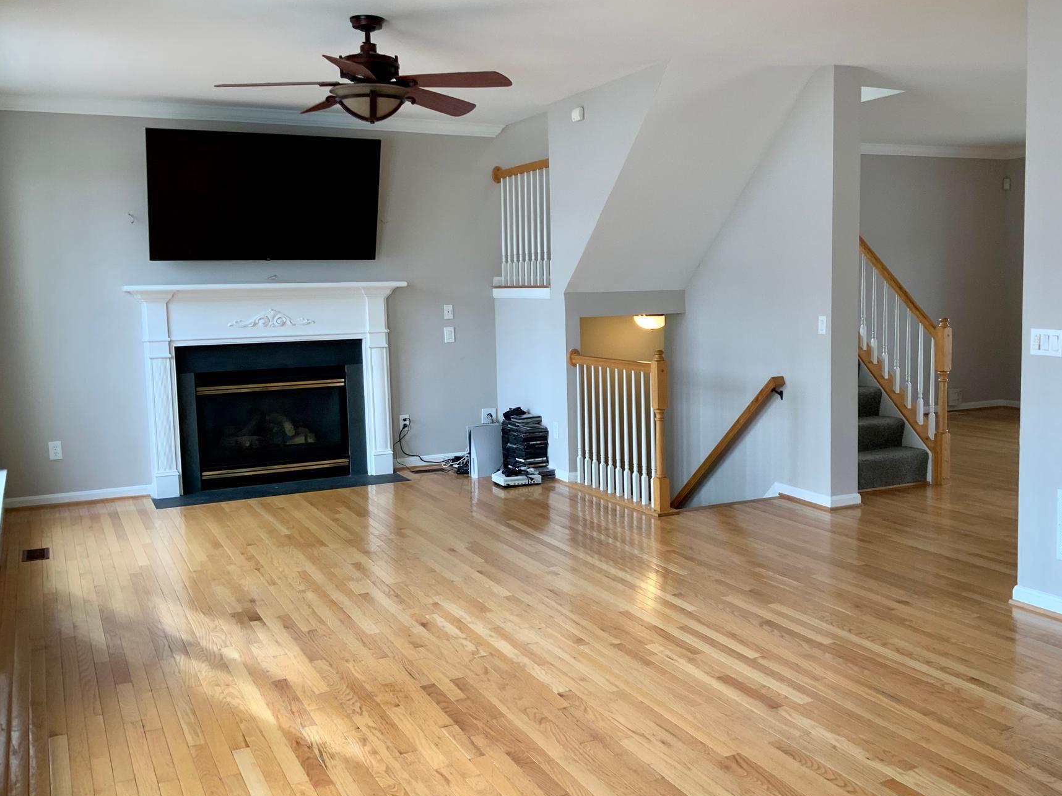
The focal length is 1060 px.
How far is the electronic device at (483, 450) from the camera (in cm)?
817.2
